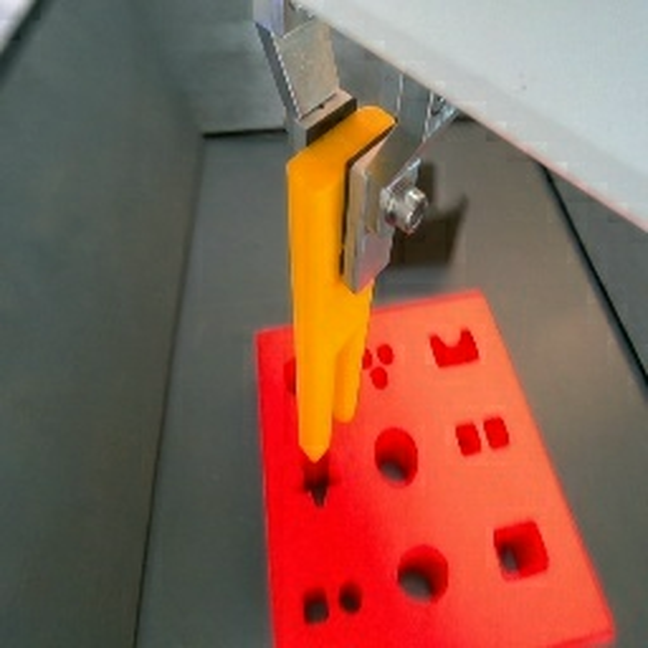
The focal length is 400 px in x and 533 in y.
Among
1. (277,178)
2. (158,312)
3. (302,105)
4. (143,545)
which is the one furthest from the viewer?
(277,178)

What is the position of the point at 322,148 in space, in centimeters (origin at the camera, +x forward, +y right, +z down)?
(12.0, 0.2, -4.1)

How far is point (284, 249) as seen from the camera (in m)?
0.497

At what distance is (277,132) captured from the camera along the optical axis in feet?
2.002

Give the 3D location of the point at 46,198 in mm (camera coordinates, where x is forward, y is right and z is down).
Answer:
(368, -253, -90)

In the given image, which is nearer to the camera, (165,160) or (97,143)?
(97,143)

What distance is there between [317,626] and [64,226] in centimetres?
34.4

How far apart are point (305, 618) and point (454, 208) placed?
0.334m

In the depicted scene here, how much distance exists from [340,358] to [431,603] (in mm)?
168

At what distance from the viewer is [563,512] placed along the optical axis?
0.299 meters

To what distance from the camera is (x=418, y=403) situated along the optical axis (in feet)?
1.123

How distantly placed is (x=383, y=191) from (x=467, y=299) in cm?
31.6

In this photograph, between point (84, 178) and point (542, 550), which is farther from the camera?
point (84, 178)

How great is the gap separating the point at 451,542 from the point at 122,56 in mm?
567

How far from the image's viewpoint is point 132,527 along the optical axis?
13.01 inches

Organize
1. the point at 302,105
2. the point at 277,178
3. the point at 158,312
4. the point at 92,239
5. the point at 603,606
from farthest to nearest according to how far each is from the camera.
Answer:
1. the point at 277,178
2. the point at 158,312
3. the point at 92,239
4. the point at 603,606
5. the point at 302,105

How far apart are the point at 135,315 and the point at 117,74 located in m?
0.257

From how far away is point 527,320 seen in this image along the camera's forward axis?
0.444m

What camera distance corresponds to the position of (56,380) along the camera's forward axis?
1.056 feet

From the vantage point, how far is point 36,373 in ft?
1.022

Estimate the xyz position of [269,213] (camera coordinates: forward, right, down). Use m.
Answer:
(0.528, -0.062, -0.113)

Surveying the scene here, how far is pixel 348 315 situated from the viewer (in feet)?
0.539

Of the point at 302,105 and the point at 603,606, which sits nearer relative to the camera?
the point at 302,105
